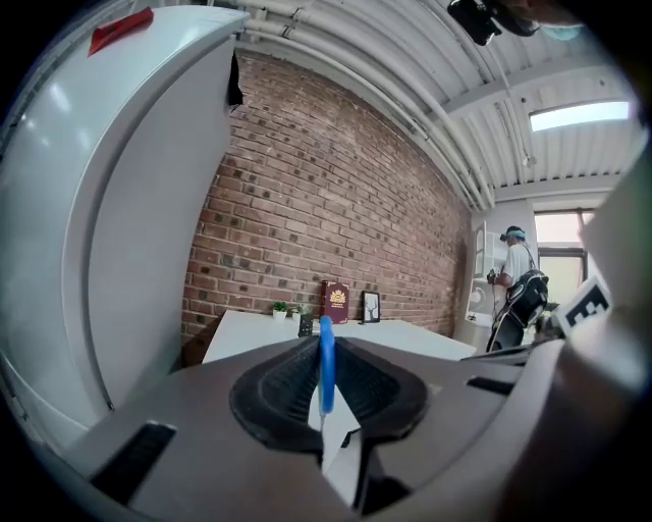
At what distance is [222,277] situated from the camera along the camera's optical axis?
2.080 feet

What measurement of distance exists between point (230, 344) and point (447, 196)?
2607 millimetres

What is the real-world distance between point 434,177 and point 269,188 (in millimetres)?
1911

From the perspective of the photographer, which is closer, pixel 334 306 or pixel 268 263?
pixel 268 263

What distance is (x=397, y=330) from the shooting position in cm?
86.7

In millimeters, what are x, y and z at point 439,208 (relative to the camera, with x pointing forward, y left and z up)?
(1533, -1354, 628)

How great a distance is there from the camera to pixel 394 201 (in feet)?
3.725

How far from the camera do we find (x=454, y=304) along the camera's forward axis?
1.844 meters

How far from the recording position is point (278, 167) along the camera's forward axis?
2.397 ft

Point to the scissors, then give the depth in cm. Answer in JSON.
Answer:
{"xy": [326, 363], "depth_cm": 9.0}

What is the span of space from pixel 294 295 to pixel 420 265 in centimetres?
118.6

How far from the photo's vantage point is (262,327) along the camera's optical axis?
568 mm

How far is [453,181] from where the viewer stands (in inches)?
70.44

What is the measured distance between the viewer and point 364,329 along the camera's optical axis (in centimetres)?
80.5

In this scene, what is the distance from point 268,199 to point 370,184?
0.720 meters

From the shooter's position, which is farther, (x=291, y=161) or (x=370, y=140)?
(x=370, y=140)

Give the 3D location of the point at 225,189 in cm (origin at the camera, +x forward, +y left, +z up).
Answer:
(62.1, 47.6, 34.5)

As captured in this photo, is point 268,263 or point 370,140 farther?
point 370,140
